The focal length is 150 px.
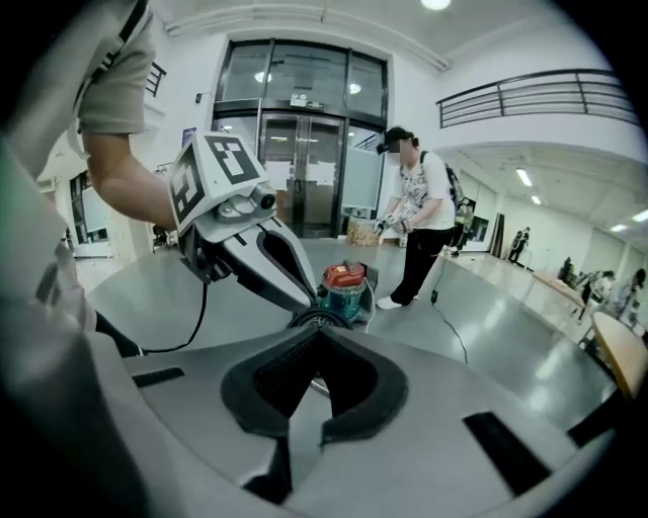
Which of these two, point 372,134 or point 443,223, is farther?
point 372,134

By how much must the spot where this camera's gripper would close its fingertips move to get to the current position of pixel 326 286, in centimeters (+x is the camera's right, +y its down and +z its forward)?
(5.5, 17.7, 92.2)

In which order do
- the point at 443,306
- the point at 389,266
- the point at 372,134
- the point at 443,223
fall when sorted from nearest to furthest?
1. the point at 443,223
2. the point at 443,306
3. the point at 389,266
4. the point at 372,134

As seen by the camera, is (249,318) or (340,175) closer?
(249,318)

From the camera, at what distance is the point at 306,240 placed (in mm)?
3206

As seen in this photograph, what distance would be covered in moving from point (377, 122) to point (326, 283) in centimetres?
357.3

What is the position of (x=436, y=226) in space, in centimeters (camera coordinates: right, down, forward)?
(90.6, -21.0, 100.2)

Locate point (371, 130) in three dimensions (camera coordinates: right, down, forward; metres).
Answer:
(1.146, -2.741, 2.758)

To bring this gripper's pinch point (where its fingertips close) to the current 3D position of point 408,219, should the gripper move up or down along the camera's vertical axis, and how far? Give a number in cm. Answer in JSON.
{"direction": "up", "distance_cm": 30.6}

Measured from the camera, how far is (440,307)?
4.319 feet

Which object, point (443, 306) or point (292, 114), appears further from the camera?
point (292, 114)

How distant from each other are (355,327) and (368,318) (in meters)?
0.120

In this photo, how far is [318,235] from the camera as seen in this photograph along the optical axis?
3.352 meters

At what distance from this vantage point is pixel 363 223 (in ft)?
9.570

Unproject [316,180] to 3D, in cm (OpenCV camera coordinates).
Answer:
(-6.1, -146.5, 290.5)

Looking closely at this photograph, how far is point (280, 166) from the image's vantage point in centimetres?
267.9

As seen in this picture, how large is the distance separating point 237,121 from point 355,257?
11.313 feet

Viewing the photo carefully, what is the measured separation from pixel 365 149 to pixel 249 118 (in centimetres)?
247.4

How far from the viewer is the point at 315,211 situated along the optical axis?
314.5 centimetres

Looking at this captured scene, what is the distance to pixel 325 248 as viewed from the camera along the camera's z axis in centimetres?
279.8

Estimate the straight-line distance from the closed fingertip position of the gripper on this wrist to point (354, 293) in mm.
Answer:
925

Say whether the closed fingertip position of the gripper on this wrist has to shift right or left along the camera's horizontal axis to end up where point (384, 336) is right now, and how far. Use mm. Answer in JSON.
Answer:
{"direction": "right", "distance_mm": 496}

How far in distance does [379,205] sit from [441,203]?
2.525 meters

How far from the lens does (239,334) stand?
37.12 inches

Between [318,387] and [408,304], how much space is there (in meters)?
1.155

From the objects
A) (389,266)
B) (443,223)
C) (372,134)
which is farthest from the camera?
(372,134)

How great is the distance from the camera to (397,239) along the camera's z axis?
3.448 meters
